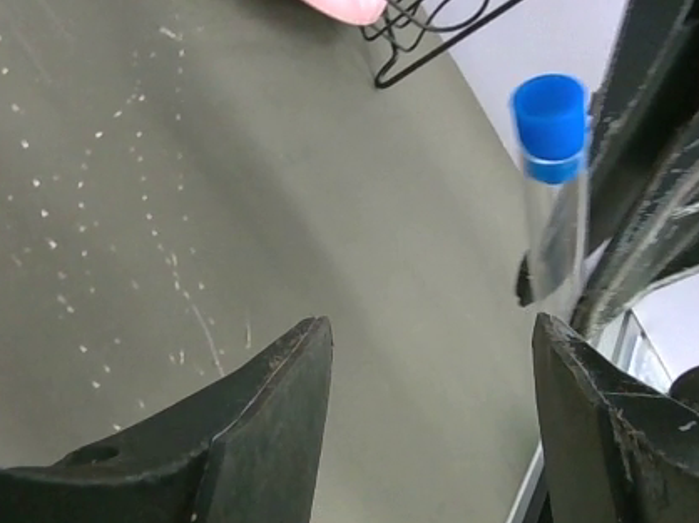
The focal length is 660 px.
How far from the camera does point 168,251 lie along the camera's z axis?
27.2 cm

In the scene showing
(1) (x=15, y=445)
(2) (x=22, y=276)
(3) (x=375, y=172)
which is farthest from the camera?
(3) (x=375, y=172)

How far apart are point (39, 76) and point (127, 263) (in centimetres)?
8.0

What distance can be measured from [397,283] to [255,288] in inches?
4.22

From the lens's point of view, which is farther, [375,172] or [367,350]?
[375,172]

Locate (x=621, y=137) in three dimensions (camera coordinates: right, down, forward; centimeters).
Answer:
(6.7, -3.1, 15.4)

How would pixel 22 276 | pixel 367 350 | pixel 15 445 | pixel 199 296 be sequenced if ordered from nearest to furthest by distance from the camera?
pixel 15 445 → pixel 22 276 → pixel 199 296 → pixel 367 350

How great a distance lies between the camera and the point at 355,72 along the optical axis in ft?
1.458

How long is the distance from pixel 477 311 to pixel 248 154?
19.2 centimetres

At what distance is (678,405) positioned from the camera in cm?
9.0

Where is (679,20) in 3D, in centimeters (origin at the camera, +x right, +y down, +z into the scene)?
(8.0, -5.9, 14.9)

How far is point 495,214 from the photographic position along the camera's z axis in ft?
1.709

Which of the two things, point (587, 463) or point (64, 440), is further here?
point (64, 440)

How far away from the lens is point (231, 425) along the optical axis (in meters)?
0.088

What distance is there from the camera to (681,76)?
156 mm

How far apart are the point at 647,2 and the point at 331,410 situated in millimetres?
214

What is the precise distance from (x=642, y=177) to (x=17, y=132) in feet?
0.697

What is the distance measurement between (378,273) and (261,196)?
3.31 inches

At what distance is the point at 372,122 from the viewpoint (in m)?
0.434

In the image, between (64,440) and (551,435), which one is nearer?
(551,435)

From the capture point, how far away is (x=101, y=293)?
24.3 cm

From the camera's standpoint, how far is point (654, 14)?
15.3cm

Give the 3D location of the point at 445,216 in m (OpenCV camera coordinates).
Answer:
(0.068, -0.032, 0.457)
